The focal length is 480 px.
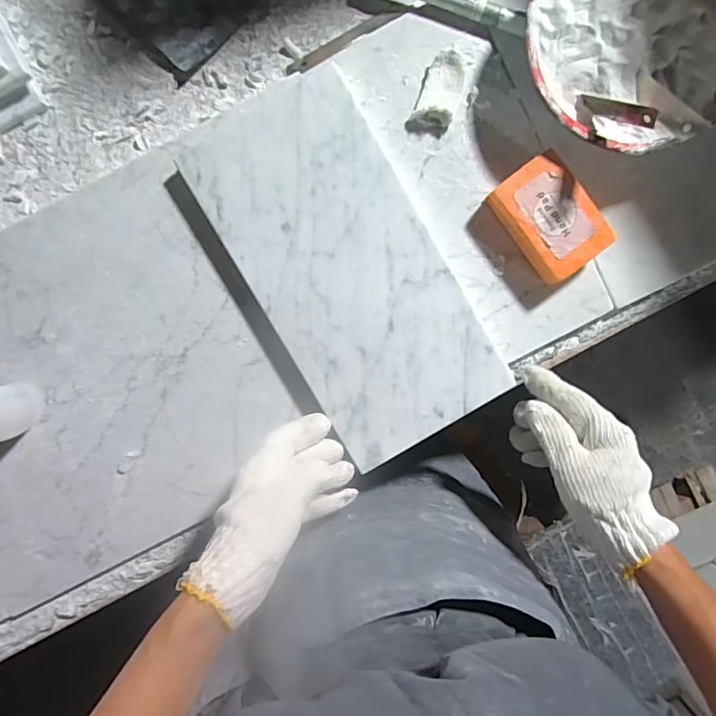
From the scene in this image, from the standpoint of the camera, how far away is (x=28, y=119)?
0.418 meters

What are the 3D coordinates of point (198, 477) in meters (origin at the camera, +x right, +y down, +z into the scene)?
(-0.143, 0.107, 0.427)

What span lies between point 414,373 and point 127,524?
0.954ft

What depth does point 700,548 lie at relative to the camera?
40.34 inches

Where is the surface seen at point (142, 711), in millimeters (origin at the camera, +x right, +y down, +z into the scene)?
(-124, 203, 274)

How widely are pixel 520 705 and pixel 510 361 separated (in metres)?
0.277

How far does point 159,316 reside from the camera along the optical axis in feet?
1.377

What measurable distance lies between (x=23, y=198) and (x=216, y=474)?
0.297 meters

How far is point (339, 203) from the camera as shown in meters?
0.395

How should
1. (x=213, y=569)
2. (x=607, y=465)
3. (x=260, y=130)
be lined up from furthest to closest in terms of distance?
1. (x=260, y=130)
2. (x=607, y=465)
3. (x=213, y=569)

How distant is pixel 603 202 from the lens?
1.381 feet

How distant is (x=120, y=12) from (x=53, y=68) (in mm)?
76

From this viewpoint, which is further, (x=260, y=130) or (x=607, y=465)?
(x=260, y=130)

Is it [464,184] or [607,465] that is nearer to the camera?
[607,465]

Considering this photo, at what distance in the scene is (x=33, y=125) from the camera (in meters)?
0.420

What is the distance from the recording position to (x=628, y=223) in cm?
42.1

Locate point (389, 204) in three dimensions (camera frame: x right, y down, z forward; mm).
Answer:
(26, -126, 394)

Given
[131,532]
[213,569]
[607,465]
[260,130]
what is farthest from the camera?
[131,532]

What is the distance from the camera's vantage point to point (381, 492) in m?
0.465

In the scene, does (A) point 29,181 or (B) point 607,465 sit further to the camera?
(A) point 29,181

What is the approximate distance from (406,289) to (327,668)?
274mm

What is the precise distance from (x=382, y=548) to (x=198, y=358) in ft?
0.730

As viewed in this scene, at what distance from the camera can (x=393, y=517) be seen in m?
0.399
